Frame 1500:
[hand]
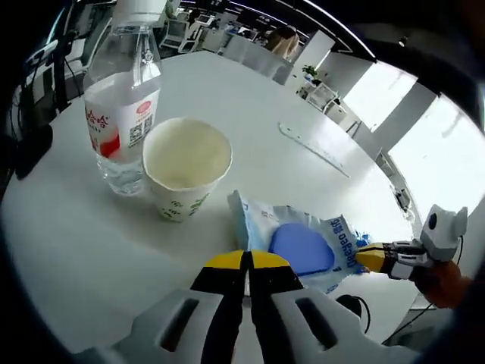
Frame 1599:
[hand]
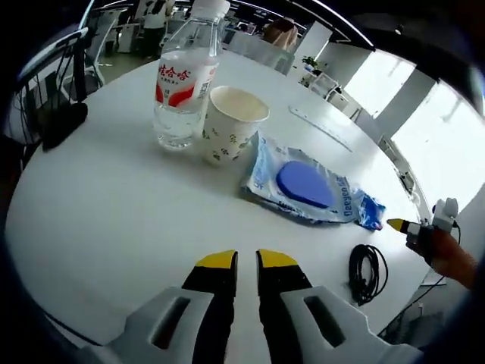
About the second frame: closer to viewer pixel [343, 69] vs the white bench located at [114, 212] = the white bench located at [114, 212]
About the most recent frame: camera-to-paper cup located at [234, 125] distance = 0.14 m
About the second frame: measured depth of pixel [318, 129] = 0.43 m
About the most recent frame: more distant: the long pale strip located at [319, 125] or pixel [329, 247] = the long pale strip located at [319, 125]
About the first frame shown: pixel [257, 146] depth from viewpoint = 0.29 m
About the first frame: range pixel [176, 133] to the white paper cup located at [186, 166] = 0.04 m
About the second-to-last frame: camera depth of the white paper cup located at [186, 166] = 0.16 m
